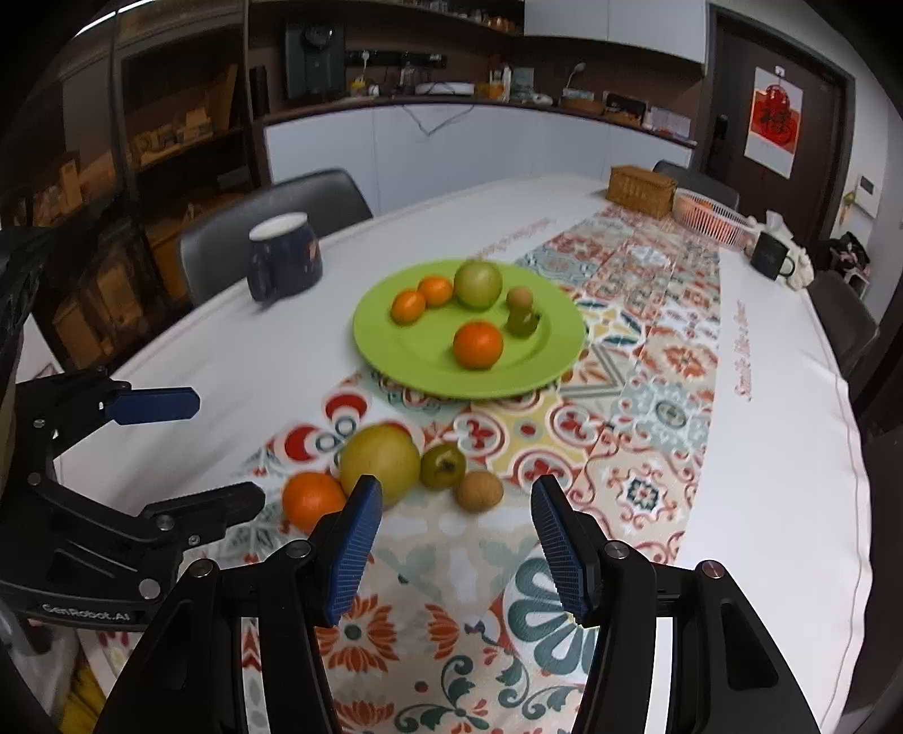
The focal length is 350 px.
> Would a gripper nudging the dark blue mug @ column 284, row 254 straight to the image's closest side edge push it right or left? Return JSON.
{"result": "left"}
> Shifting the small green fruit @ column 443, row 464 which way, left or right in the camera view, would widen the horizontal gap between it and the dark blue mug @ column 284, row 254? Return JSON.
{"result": "right"}
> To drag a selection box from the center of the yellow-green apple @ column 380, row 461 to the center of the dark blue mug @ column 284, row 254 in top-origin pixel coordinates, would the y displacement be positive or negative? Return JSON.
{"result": "negative"}
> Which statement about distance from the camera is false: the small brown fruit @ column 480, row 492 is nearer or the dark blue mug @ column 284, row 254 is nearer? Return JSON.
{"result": "the dark blue mug is nearer"}
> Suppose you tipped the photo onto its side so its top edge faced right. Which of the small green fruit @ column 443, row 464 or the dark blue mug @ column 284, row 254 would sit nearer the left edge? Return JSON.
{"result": "the small green fruit"}
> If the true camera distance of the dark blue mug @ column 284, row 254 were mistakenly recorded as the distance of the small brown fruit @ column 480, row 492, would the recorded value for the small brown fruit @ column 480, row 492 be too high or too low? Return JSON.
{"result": "too high"}
